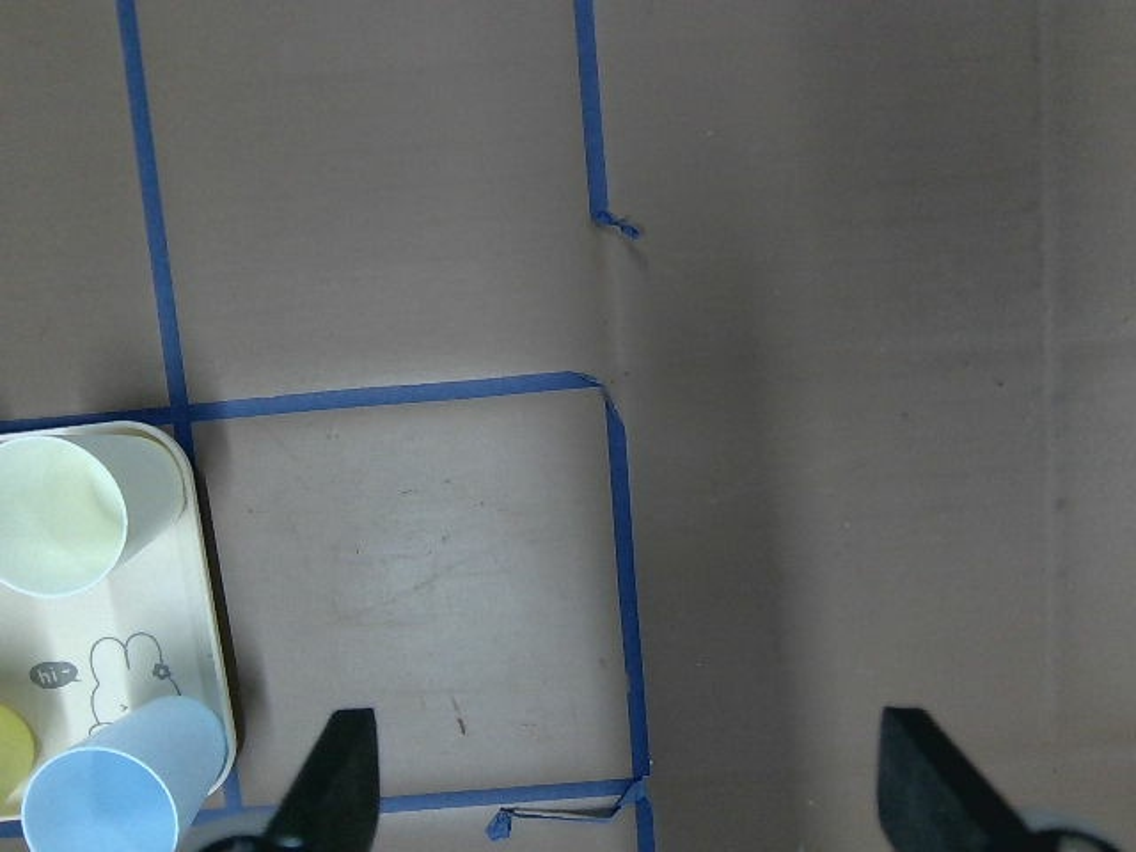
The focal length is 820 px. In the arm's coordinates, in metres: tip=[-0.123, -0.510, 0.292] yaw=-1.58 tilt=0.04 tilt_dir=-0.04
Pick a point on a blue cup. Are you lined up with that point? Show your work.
Blue cup: at (116, 799)
Spot straight below the gripper: (598, 495)
Offset right in the picture: about -0.270 m
Offset up in the picture: about -0.158 m
Picture right, in the arm's axes = (cos(yaw), sin(yaw)) = (cos(-1.58), sin(-1.58)) = (-0.009, -1.000)
Picture up, in the arm's axes = (-sin(yaw), cos(yaw)) = (1.000, -0.009)
Move = offset right * picture right + offset up * picture up = -0.270 * (-0.009, -1.000) + (-0.158) * (1.000, -0.009) = (-0.156, 0.271) m
New position = tip + move = (-0.123, -0.510) + (-0.156, 0.271) = (-0.279, -0.239) m
Distance to move = sqrt((-0.156)^2 + 0.271^2) = 0.313 m
Lined up (within 0.02 m)? 0.313 >= 0.02, so no
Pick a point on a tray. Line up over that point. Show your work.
Tray: at (196, 586)
Spot straight below the gripper: (598, 495)
Offset right in the picture: about -0.231 m
Offset up in the picture: about -0.047 m
Picture right, in the arm's axes = (cos(yaw), sin(yaw)) = (cos(-1.58), sin(-1.58)) = (-0.009, -1.000)
Picture up, in the arm's axes = (-sin(yaw), cos(yaw)) = (1.000, -0.009)
Move = offset right * picture right + offset up * picture up = -0.231 * (-0.009, -1.000) + (-0.047) * (1.000, -0.009) = (-0.045, 0.231) m
New position = tip + move = (-0.123, -0.510) + (-0.045, 0.231) = (-0.168, -0.279) m
Distance to move = sqrt((-0.045)^2 + 0.231^2) = 0.235 m
Lined up already (within 0.02 m)? 0.235 >= 0.02, so no
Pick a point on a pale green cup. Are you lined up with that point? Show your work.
Pale green cup: at (54, 515)
Spot straight below the gripper: (598, 495)
Offset right in the picture: about -0.306 m
Offset up in the picture: about -0.003 m
Picture right, in the arm's axes = (cos(yaw), sin(yaw)) = (cos(-1.58), sin(-1.58)) = (-0.009, -1.000)
Picture up, in the arm's axes = (-sin(yaw), cos(yaw)) = (1.000, -0.009)
Move = offset right * picture right + offset up * picture up = -0.306 * (-0.009, -1.000) + (-0.003) * (1.000, -0.009) = (0.000, 0.306) m
New position = tip + move = (-0.123, -0.510) + (0.000, 0.306) = (-0.123, -0.204) m
Distance to move = sqrt(0.000^2 + 0.306^2) = 0.306 m
Lined up (within 0.02 m)? 0.306 >= 0.02, so no
